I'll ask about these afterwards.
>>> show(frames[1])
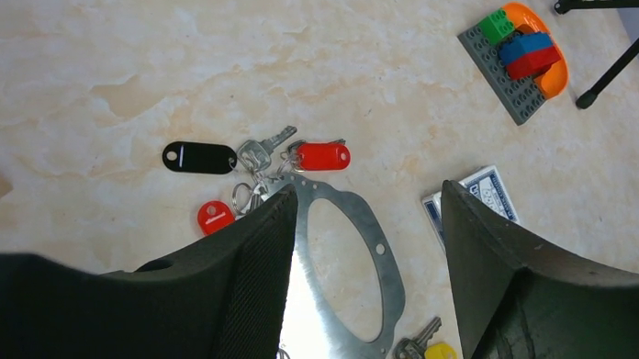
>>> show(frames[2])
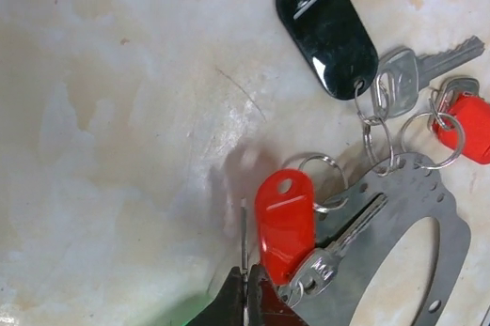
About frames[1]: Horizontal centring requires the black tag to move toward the right.
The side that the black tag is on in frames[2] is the right.
